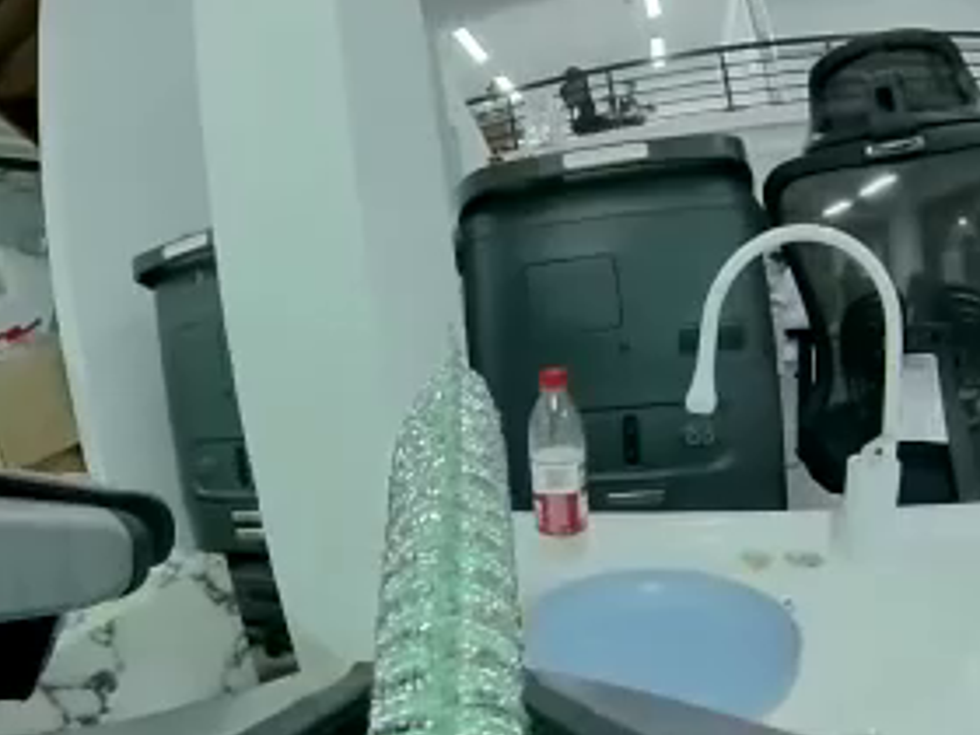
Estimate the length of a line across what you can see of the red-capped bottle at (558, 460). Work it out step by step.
Actual size ≈ 19.6 cm
Opposite edges: (558, 369), (558, 537)
Size in pixels = 537 − 369 = 168 px
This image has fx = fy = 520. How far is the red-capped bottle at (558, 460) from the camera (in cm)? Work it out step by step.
Distance from the camera = focal length × actual size ÷ size in pixels = 520 × 19.6 ÷ 168 = 60.7 cm
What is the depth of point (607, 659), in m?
0.447
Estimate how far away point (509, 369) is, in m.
0.921
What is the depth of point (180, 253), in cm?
98.1
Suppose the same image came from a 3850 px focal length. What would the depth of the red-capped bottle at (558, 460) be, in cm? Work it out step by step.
Distance from the camera = focal length × actual size ÷ size in pixels = 3850 × 19.6 ÷ 168 = 449.2 cm
